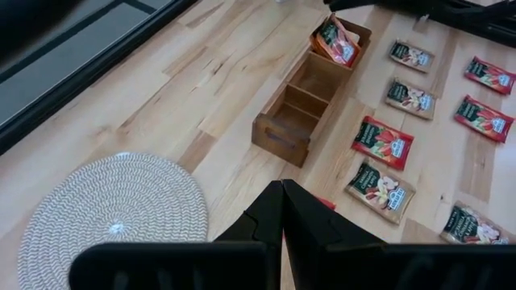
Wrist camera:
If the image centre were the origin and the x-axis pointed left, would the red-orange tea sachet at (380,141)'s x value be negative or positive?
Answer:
Negative.
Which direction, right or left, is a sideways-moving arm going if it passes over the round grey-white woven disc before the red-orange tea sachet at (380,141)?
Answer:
Right.
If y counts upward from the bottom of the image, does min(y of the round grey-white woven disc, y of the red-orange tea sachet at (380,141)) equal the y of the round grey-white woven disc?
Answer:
Yes.
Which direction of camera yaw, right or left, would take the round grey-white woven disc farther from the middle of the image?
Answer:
Right.
